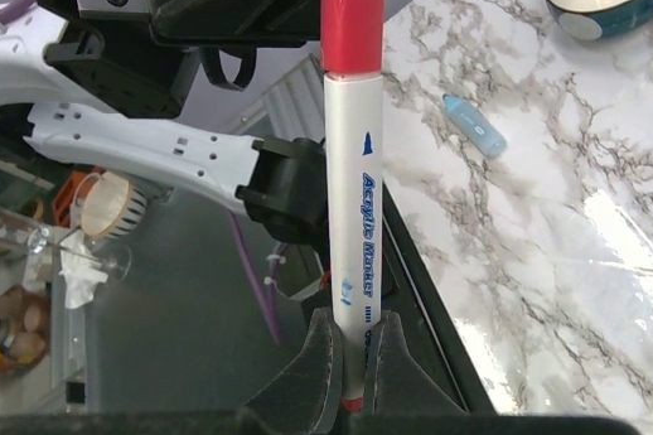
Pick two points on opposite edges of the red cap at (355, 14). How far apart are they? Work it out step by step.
True size ≈ 1.2 cm
Opposite edges: (320, 14), (385, 14)
Apparent size = 385 − 320 = 65 px
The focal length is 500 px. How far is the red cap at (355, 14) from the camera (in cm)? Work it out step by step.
Distance = focal length × true size / apparent size = 500 × 1.2 / 65 = 9.2 cm
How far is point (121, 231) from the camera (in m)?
0.737
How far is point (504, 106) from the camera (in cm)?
51.0
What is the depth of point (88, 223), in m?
0.740
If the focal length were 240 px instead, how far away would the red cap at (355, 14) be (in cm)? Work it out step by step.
Distance = focal length × true size / apparent size = 240 × 1.2 / 65 = 4.4 cm
